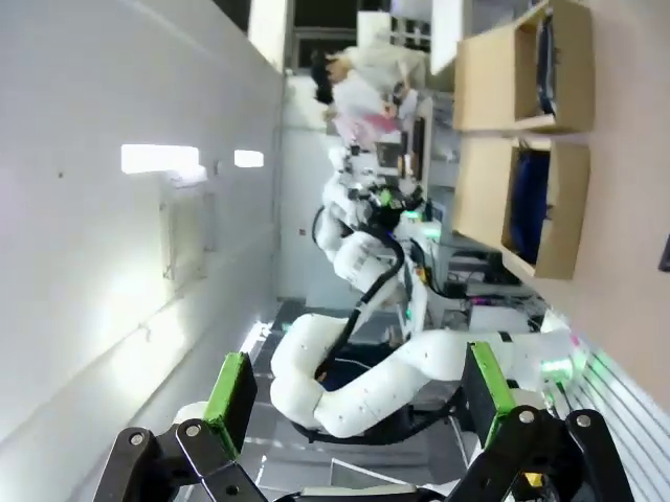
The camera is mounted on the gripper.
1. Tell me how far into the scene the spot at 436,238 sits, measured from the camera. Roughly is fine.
2.30 metres
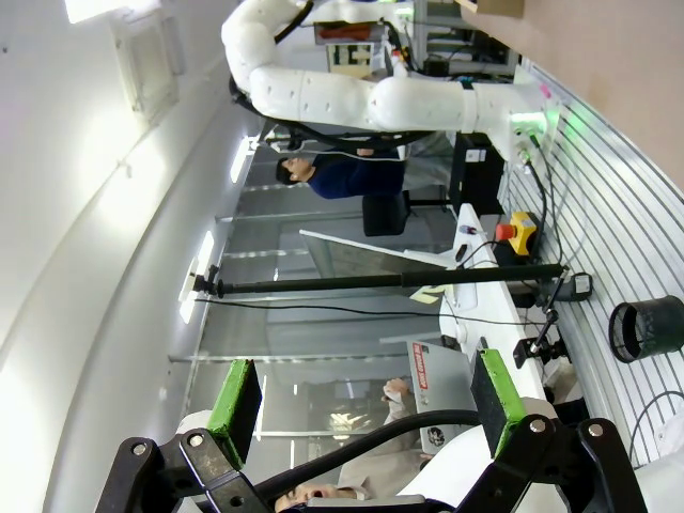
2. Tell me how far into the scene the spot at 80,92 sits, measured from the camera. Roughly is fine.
1.69 metres
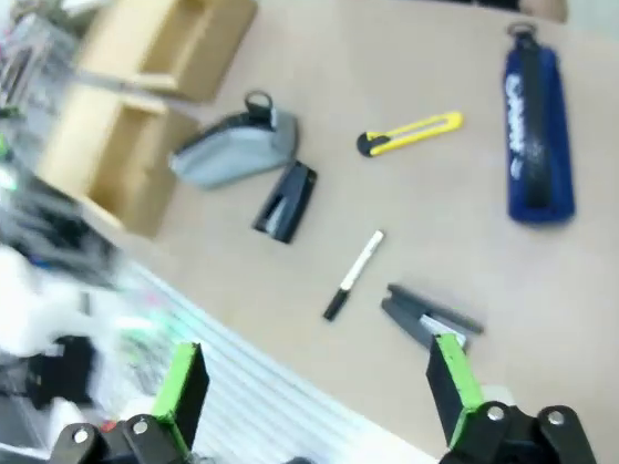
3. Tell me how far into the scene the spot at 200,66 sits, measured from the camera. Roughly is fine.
0.70 metres
